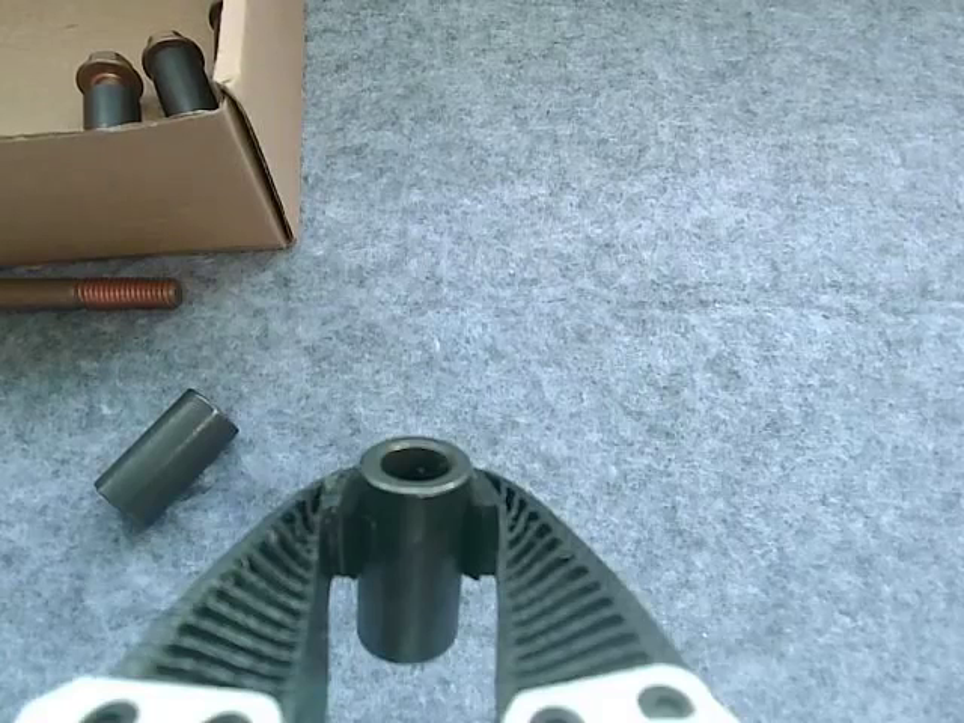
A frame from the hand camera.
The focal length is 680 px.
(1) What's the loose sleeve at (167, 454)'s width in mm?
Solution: 18 mm
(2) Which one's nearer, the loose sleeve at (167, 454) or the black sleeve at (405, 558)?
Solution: the black sleeve
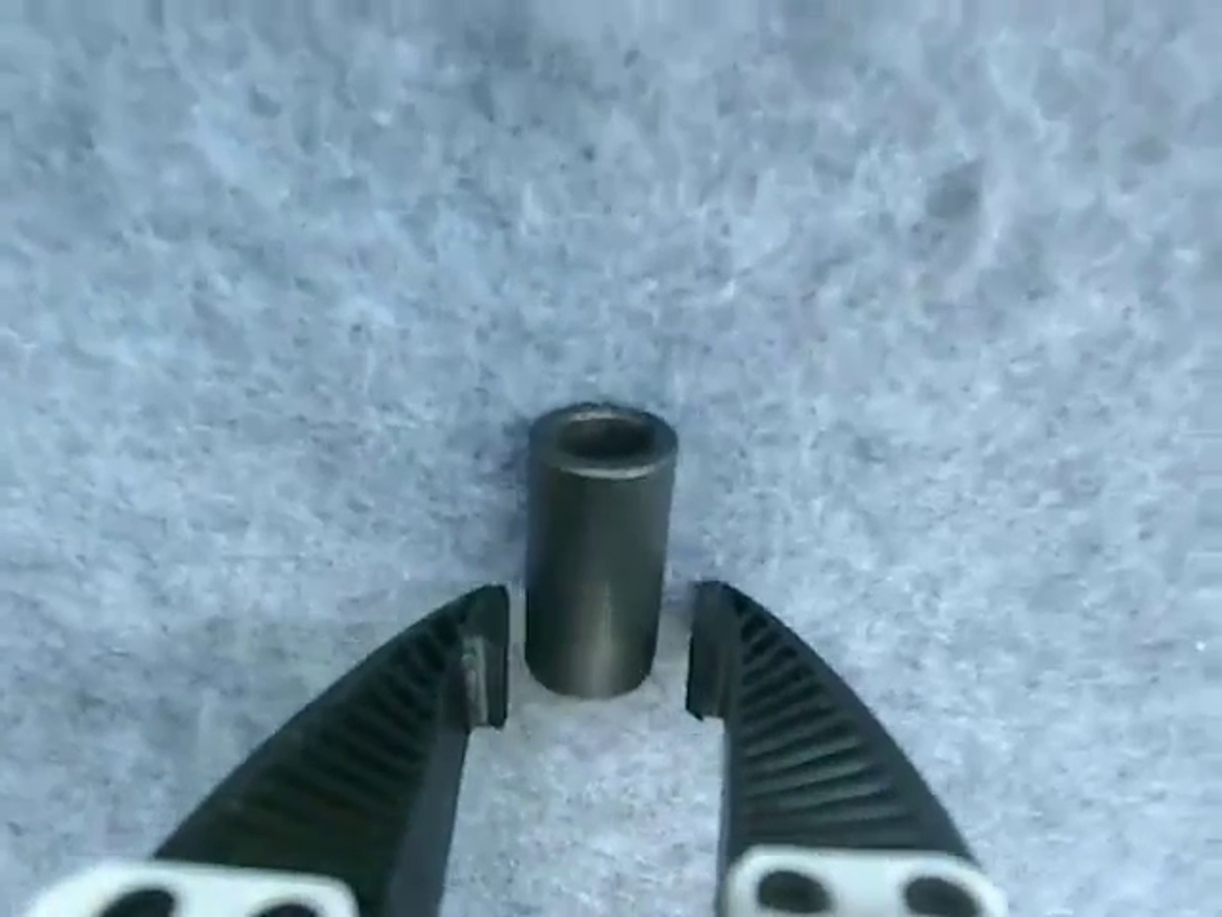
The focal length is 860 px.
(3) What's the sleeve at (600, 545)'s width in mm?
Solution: 18 mm
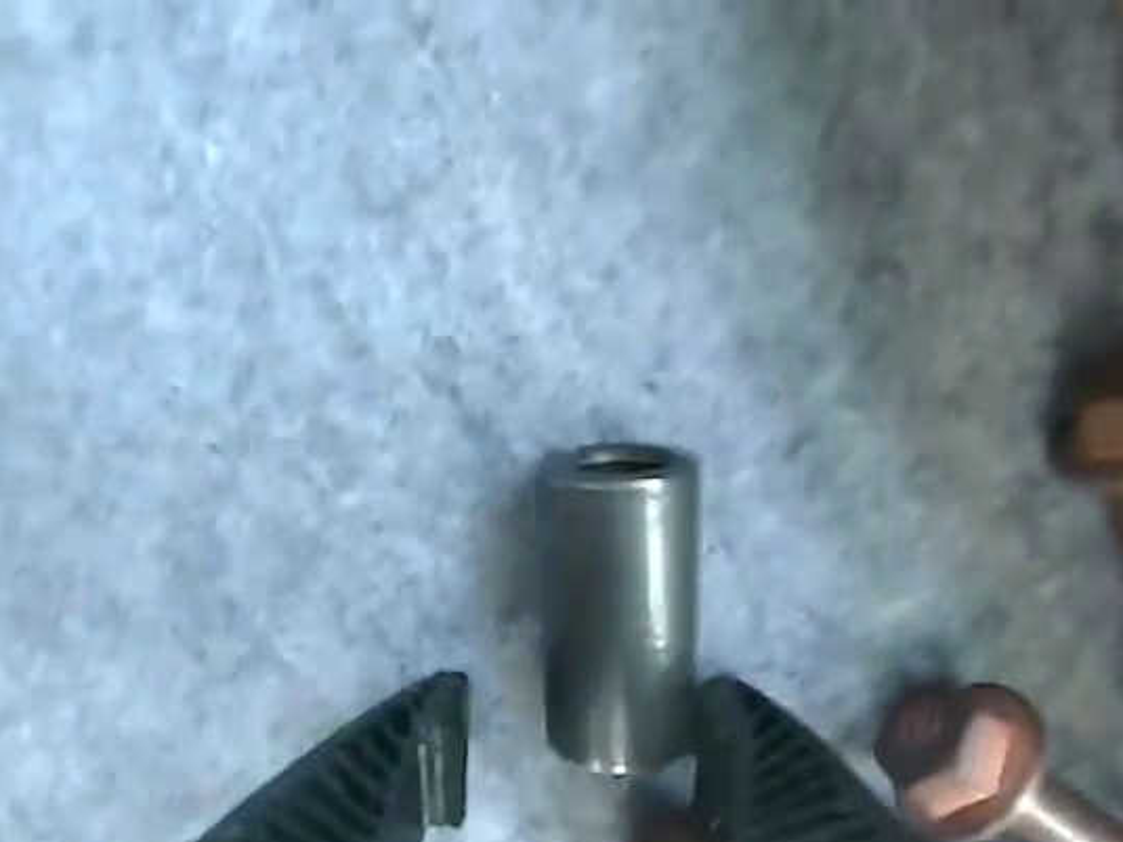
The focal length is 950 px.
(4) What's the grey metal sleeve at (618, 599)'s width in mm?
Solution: 17 mm
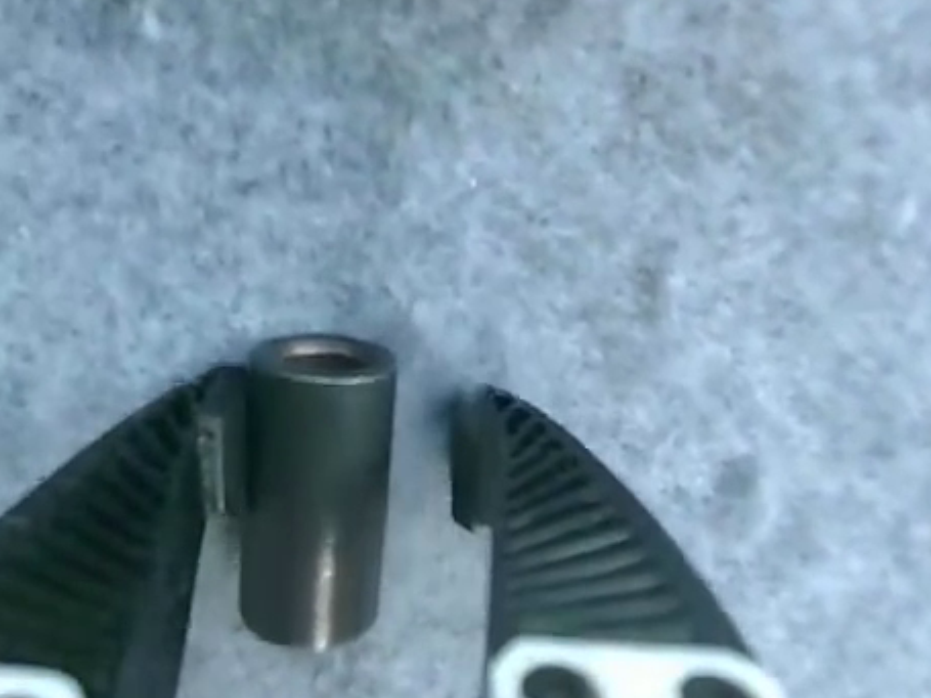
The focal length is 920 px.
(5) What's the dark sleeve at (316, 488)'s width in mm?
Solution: 17 mm
